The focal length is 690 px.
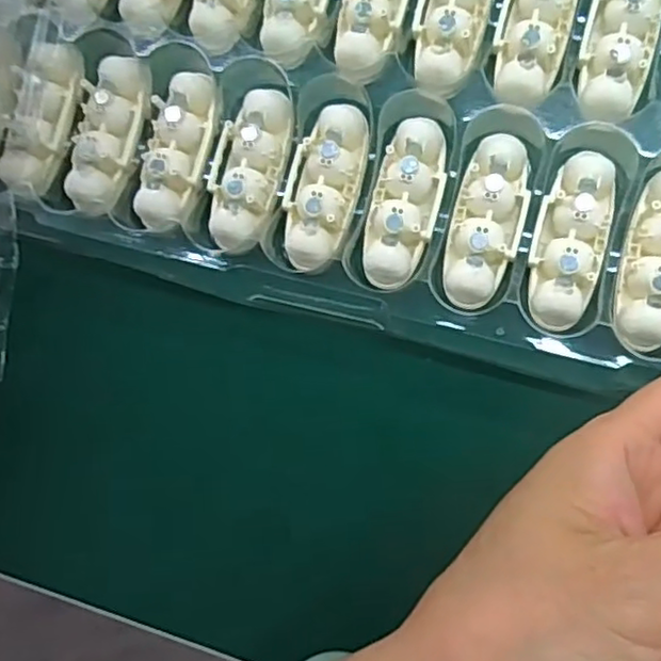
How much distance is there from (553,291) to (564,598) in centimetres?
11.4

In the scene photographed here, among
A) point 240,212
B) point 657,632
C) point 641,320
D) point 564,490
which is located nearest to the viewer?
point 657,632

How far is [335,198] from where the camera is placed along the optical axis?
0.849 ft

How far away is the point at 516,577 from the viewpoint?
6.35 inches

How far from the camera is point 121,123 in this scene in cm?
27.8

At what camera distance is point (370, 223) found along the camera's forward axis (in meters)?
0.259

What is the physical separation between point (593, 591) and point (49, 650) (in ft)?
3.722

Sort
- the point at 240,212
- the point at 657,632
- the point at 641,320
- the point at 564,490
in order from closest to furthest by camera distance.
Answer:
the point at 657,632 < the point at 564,490 < the point at 641,320 < the point at 240,212

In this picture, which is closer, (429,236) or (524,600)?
(524,600)

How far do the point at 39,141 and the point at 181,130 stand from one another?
6.0 centimetres

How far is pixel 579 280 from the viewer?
9.30 inches

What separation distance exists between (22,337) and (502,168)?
0.193 metres

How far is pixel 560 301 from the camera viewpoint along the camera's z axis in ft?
0.774

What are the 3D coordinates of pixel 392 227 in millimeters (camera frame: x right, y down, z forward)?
(23, -37, 248)

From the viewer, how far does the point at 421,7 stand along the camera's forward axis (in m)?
0.257

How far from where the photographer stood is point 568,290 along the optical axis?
0.767ft

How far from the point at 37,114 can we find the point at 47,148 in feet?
0.044

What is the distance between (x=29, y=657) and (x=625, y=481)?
115.5 cm

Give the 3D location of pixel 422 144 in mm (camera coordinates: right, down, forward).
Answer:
(34, -68, 249)

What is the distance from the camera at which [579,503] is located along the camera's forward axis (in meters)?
0.169

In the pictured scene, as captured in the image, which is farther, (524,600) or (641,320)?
(641,320)

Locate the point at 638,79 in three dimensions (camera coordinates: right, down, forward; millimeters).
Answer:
(110, -90, 240)

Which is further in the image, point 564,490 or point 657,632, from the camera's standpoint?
point 564,490
